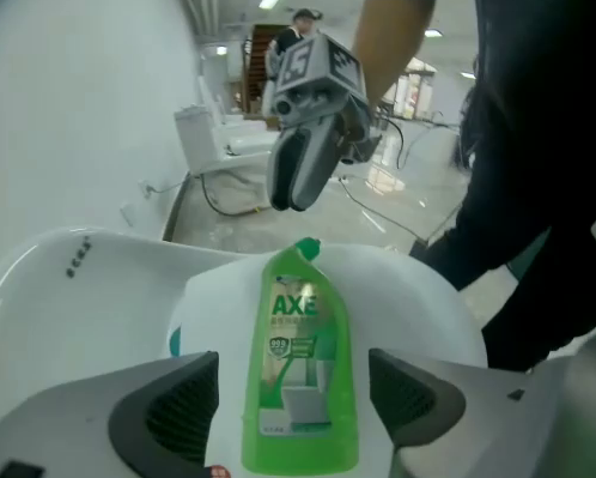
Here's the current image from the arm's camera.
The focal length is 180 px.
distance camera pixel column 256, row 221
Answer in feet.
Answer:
5.3 feet.
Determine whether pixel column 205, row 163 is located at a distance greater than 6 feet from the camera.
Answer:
No.
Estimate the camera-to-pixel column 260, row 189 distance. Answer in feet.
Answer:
6.2 feet.
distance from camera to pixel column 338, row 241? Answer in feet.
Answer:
4.8 feet.
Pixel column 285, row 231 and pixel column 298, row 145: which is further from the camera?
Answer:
Pixel column 285, row 231.
